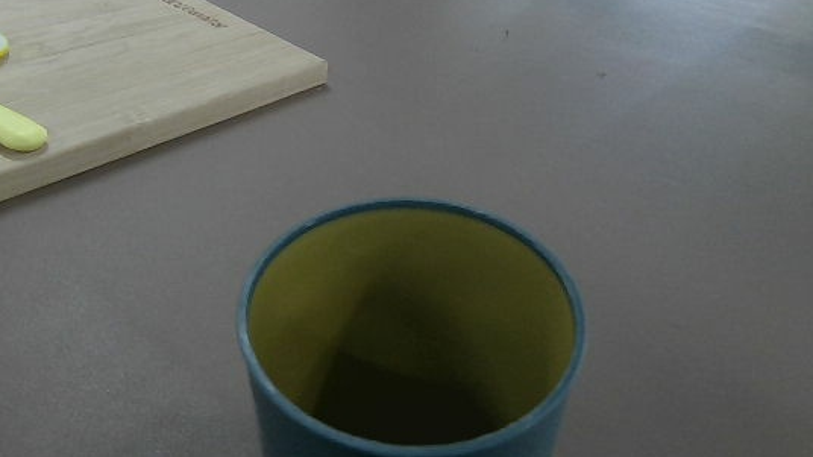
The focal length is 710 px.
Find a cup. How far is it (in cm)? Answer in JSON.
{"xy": [393, 451], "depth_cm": 13.3}
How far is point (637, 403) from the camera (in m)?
0.28
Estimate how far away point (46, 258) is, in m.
0.32
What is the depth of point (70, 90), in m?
0.41
